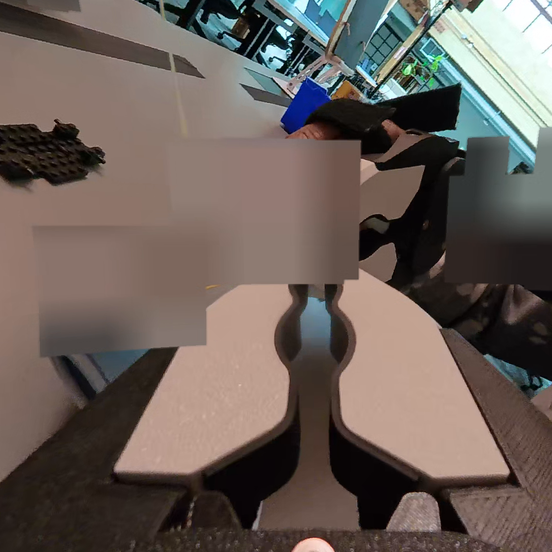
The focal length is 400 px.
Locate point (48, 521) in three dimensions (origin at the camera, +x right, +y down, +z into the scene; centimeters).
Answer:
(-3.1, 3.5, 5.9)

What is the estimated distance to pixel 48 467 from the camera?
2.64 inches

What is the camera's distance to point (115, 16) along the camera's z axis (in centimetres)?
59.8

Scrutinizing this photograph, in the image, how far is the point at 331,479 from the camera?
0.250 meters

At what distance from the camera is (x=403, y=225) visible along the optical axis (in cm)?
21.8

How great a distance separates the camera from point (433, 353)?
0.083 meters

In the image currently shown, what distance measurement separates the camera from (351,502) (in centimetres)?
24.7

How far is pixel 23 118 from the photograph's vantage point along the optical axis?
313mm

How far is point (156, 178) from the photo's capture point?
0.372 m

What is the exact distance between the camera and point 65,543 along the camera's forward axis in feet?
0.186
